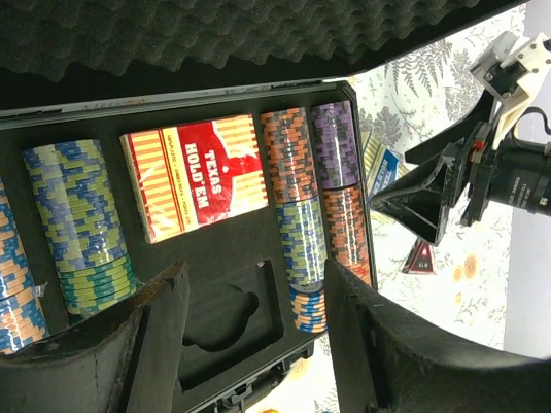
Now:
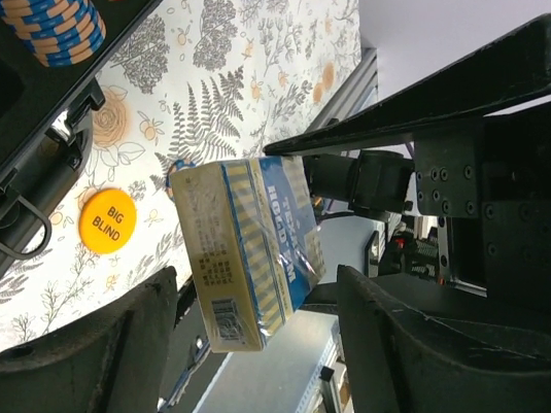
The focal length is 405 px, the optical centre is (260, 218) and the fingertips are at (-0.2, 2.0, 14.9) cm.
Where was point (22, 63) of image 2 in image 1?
[287, 323]
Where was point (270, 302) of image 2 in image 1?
out of view
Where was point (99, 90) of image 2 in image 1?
[312, 348]
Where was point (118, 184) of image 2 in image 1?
[283, 412]
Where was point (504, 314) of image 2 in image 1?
out of view
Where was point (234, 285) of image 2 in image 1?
out of view
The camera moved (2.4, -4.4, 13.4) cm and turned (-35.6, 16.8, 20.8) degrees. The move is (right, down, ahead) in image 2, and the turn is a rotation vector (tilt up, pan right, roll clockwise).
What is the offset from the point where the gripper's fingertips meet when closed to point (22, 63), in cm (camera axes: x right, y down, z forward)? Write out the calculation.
Match in image 1: (287, 323)
Lens distortion: small
Corrected for the turn = (287, 323) rotated by (35.6, -16.8, -20.8) degrees = (153, 71)
Disparity in x = 153 - 22 = 131 px
Pixels from centre = 153 - 260 = -107 px
Depth = (focal length · move right - pixels from centre · move ahead) / disparity = (405 · 2.4 - (-107) · 13.4) / 131 = (972 - (-1433.8)) / 131 = 2405.8 / 131 = 18.4 cm
Right of the camera ≈ -11.0 cm
Down from the camera ≈ -7.1 cm
Offset = (right, down, depth) - fingertips = (-11.0, -7.1, 18.4) - (-0.2, 2.0, 14.9) = (-10.8, -9.1, 3.5) cm
Between the fingers? no
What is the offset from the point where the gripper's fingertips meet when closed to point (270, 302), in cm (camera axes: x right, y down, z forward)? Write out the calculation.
Match in image 1: out of view, so can't triangulate
Depth ≈ 14.3 cm
Right of the camera = (x - centre x) · depth / focal length = (270 - 260) · 14.3 / 405 = 0.4 cm
Down from the camera = (y - centre y) · depth / focal length = (302 - 218) · 14.3 / 405 = 3.0 cm
Offset = (right, down, depth) - fingertips = (0.4, 3.0, 14.3) - (-0.2, 2.0, 14.9) = (0.6, 1.0, -0.6) cm
Between the fingers? yes
